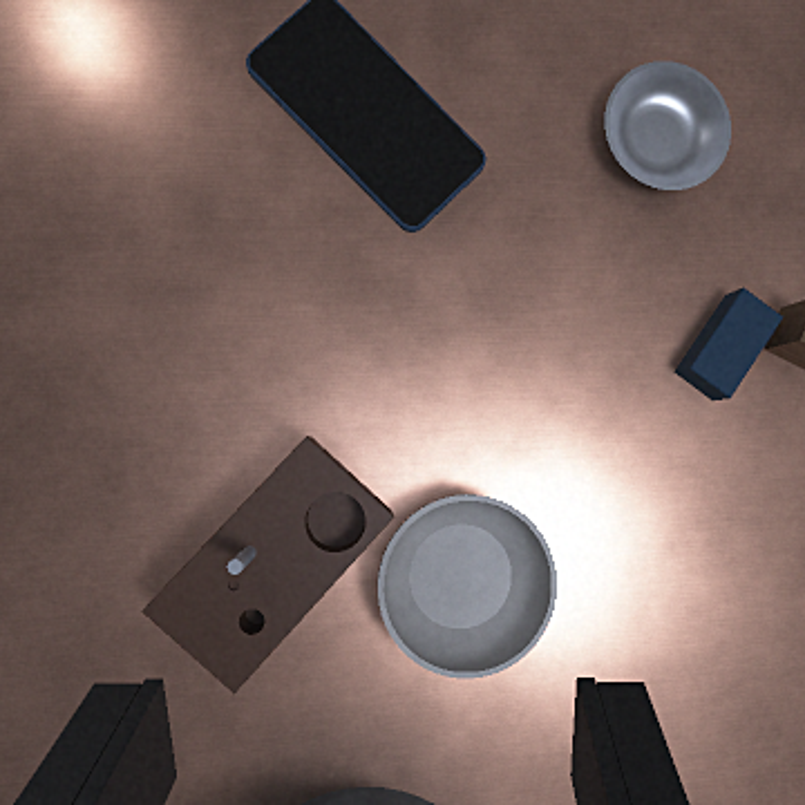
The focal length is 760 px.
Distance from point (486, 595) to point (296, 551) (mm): 126
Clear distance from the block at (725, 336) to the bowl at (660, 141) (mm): 70
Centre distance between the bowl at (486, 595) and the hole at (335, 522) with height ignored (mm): 83
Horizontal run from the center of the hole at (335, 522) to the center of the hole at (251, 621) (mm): 66
